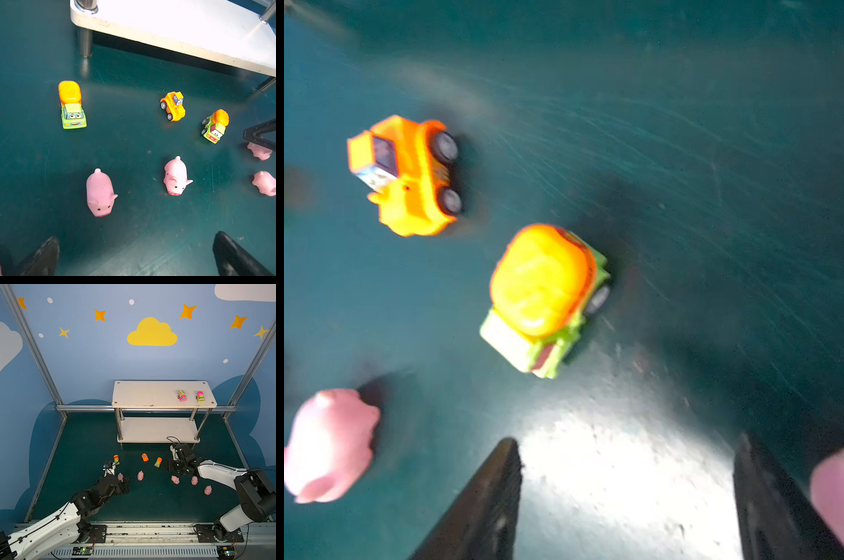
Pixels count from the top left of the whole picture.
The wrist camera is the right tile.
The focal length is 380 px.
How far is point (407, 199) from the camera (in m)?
0.150
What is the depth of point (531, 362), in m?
0.121
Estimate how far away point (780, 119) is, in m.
0.121
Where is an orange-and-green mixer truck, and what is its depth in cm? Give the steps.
Position in the image: (542, 297)
Endpoints: (502, 355), (578, 239)
Size in the image = sqrt((578 - 502)**2 + (355 - 239)**2) = 139 px
Actual size ~ 4.4 cm
Distance from the camera = focal length * actual size / size in the image = 380 * 4.4 / 139 = 12.0 cm
